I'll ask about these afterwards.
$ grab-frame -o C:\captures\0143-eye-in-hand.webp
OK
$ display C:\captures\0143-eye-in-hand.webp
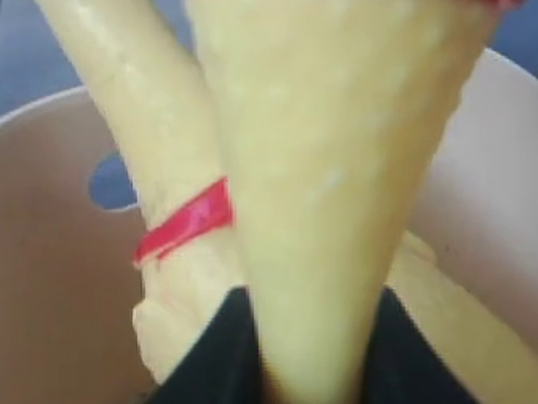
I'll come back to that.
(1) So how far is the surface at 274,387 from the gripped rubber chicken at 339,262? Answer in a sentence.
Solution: In the real scene, the surface at 274,387 and the gripped rubber chicken at 339,262 are separated by 1.8 centimeters, point to point.
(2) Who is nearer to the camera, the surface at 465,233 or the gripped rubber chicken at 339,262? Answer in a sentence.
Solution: Between the gripped rubber chicken at 339,262 and the surface at 465,233, the nearer to the camera turns out to be the gripped rubber chicken at 339,262.
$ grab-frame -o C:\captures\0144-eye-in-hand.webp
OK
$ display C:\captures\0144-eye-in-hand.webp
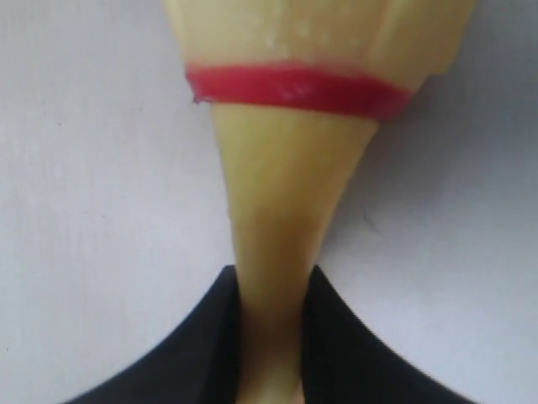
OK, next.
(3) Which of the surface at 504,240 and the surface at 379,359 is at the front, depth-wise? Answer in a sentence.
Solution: Of the surface at 504,240 and the surface at 379,359, the camera is closer to the surface at 379,359.
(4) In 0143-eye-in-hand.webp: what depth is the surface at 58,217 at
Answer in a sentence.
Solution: The depth at the surface at 58,217 is 23.3 centimeters.
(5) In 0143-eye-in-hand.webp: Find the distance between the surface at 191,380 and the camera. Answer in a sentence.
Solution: The distance from the camera to the surface at 191,380 comes out to 8.9 centimeters.
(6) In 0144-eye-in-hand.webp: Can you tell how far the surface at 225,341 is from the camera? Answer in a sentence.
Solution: Relative to the camera, the surface at 225,341 sits at a depth of 8.2 centimeters.
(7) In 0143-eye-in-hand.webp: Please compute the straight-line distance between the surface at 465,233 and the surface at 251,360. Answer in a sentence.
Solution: The distance of the surface at 465,233 from the surface at 251,360 is about 17.8 centimeters.
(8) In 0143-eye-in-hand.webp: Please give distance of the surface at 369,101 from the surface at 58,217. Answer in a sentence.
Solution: In the real scene, the surface at 369,101 and the surface at 58,217 are separated by 16.4 centimeters, point to point.
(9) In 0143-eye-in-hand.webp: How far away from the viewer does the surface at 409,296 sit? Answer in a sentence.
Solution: The surface at 409,296 has a depth from the camera of 18.4 centimeters.
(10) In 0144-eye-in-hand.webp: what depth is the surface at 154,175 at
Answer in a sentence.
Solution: The distance between the lens and the surface at 154,175 is 15.0 centimeters.
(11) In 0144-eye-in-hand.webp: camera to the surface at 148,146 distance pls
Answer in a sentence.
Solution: Along the camera's viewing axis, the surface at 148,146 is 14.9 centimeters out.
